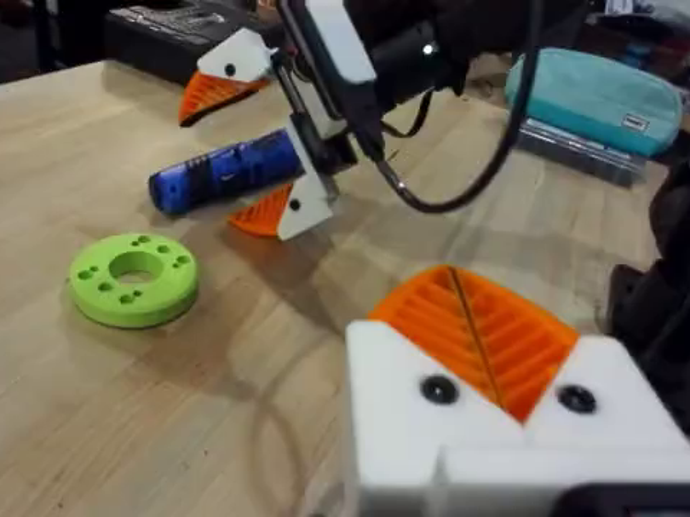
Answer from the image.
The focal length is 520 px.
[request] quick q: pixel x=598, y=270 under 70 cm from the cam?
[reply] Yep.
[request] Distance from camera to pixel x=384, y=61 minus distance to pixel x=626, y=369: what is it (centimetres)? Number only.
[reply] 22.7
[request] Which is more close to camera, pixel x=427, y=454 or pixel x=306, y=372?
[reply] pixel x=427, y=454
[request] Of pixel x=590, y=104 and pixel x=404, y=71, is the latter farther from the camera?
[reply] Nope.
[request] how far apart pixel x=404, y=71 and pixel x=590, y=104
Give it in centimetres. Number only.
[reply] 49.6
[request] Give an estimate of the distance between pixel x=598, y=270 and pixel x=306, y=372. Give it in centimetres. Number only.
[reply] 35.5
